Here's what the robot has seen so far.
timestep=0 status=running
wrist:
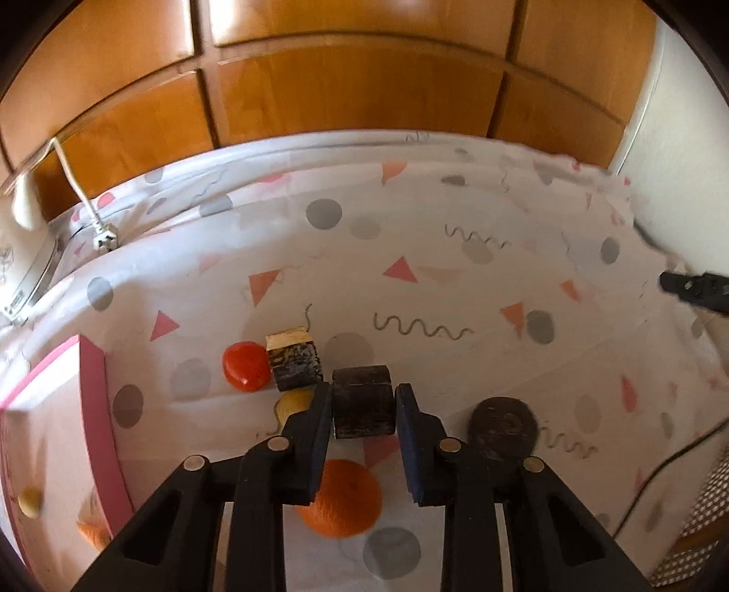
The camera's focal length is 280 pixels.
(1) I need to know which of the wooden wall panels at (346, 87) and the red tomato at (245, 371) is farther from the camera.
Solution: The wooden wall panels.
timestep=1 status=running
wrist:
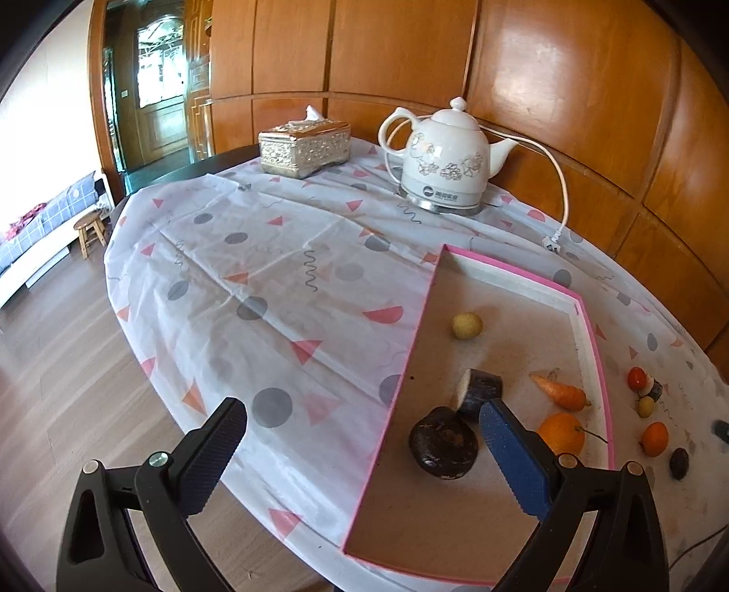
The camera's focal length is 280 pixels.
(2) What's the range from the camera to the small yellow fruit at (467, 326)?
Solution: 226 mm.
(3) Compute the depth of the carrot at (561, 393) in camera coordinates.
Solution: 191 mm.
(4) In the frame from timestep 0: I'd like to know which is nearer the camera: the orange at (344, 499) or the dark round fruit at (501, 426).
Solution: The orange.
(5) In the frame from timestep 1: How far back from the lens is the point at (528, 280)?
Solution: 281 mm.
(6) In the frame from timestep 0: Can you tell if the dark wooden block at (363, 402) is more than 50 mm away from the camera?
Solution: Yes.
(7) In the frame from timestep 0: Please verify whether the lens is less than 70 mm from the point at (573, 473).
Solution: No.
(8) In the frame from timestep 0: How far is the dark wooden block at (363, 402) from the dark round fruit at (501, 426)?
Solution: 77 mm.
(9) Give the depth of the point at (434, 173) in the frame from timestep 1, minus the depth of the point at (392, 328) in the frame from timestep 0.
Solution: 199 mm.
